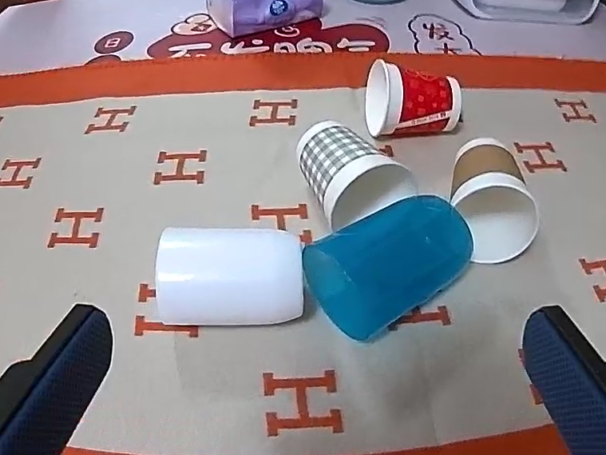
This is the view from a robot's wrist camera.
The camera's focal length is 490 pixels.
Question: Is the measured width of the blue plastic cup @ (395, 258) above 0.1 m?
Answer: no

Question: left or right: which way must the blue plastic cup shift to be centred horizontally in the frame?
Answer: left

